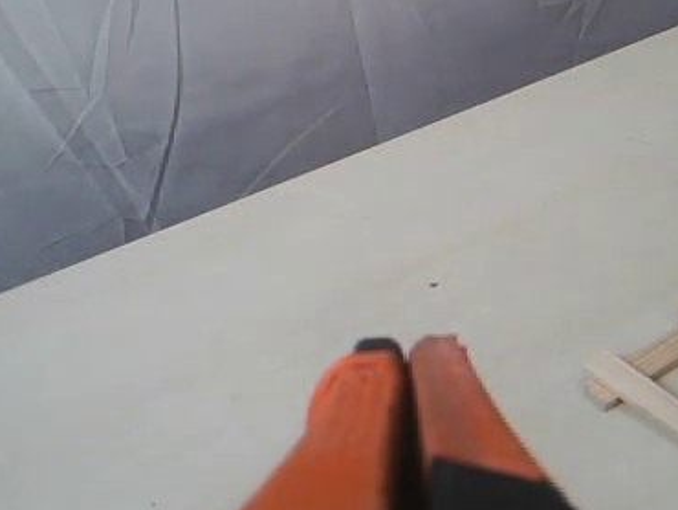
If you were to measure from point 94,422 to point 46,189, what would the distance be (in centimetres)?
31.6

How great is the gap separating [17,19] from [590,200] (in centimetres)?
47.6

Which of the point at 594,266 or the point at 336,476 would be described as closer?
the point at 336,476

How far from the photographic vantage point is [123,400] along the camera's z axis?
23.24 inches

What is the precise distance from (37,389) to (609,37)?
690 mm

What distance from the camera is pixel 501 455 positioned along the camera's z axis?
0.287 ft

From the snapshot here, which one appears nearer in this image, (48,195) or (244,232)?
(244,232)

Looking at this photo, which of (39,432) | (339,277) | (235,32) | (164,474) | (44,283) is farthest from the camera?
(235,32)

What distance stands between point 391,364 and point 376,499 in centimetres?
2.8

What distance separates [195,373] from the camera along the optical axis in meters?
0.597

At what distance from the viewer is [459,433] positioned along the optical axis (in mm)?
92

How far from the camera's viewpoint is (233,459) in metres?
0.536

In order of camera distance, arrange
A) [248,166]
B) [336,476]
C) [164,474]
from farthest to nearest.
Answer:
1. [248,166]
2. [164,474]
3. [336,476]

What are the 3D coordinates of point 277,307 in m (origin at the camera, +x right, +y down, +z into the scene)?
(-0.042, 0.035, 0.632)

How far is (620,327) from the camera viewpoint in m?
0.556

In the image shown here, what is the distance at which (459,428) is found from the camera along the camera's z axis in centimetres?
9.2

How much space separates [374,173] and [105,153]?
0.256m

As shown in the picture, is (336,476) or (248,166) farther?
(248,166)

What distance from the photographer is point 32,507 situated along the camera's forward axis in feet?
1.768

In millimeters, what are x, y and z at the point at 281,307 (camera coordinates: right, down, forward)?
(-39, 35, 631)

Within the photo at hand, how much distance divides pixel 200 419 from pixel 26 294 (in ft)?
0.692

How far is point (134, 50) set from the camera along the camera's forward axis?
78.1 cm

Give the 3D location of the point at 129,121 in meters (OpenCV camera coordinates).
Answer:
(-0.188, -0.120, 0.817)
